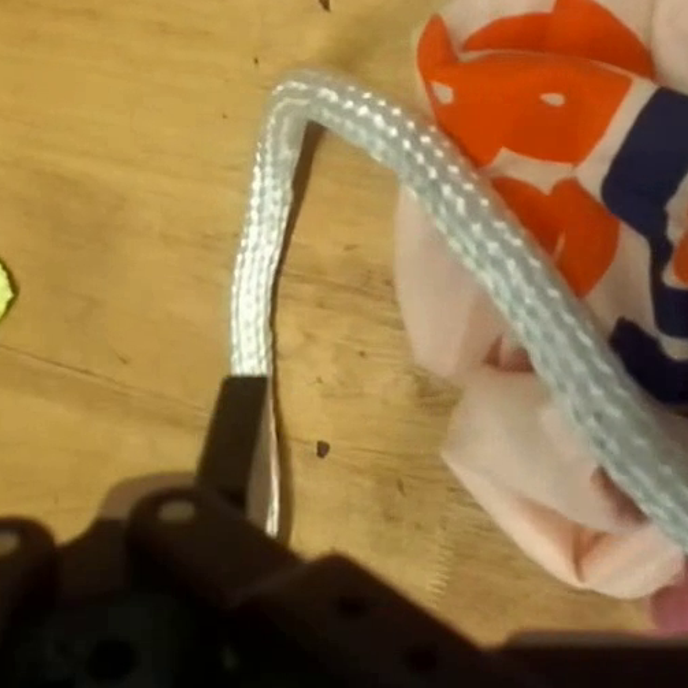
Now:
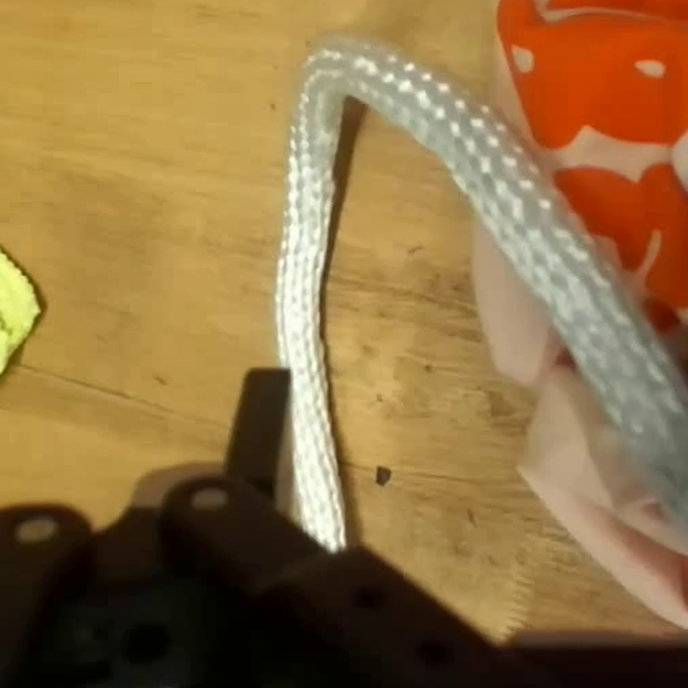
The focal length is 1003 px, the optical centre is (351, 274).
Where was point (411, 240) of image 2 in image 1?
[347, 238]
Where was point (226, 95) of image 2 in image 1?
[182, 104]
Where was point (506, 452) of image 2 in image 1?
[431, 429]
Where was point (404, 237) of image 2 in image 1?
[341, 236]
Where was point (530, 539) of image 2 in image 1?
[452, 508]
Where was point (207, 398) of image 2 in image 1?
[165, 377]
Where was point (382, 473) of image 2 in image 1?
[322, 447]
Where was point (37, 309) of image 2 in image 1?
[10, 294]
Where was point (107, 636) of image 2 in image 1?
on the gripper
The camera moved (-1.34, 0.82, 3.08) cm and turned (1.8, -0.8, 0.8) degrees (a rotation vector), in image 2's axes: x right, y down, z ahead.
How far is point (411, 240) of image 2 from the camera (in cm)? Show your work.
In image 1: (347, 238)
Lens distortion: small
Without the rotation = (347, 238) rotated by (-1.8, 0.8, -0.8) degrees = (361, 269)
Disparity in x = 361 − 411 = -50 px
Pixels from centre = 361 − 351 = 10 px
Depth = (focal length × move right − pixels from centre × move ahead) ÷ disparity = (1003 × (-1.34) − 10 × 3.08) ÷ (-50) = (-1344.02 − 30.8) ÷ (-50) = -1374.82 ÷ (-50) = 27.5 cm
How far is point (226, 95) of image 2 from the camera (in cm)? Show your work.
In image 1: (182, 104)
Lens distortion: small
Without the rotation = (182, 104) rotated by (-1.8, 0.8, -0.8) degrees = (195, 139)
Disparity in y = 139 − 95 = 44 px
Pixels from centre = 139 − 274 = -135 px
Depth = (focal length × move down − pixels from centre × move ahead) ÷ disparity = (1003 × 0.82 − (-135) × 3.08) ÷ 44 = (822.46 − (-415.8)) ÷ 44 = 1238.26 ÷ 44 = 28.1 cm
